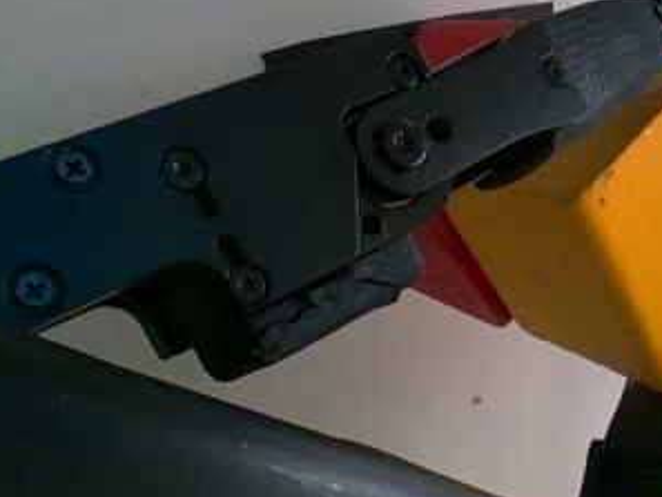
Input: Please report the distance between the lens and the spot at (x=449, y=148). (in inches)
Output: 3.8 in, roughly.
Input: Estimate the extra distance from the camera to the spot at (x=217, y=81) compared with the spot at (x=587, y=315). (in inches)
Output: 2.3 in.
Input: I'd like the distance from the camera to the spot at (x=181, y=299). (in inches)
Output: The spot at (x=181, y=299) sits about 3.6 in away.
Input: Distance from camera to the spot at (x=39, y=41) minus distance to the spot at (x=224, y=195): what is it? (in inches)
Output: Roughly 4.0 in farther from the camera.
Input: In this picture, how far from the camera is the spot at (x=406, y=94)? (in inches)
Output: It's roughly 3.7 in from the lens.
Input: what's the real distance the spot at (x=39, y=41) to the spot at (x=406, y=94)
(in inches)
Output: Somewhere around 4.5 in.
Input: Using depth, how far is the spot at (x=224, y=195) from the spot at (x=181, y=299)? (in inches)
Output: Looks like 0.5 in.
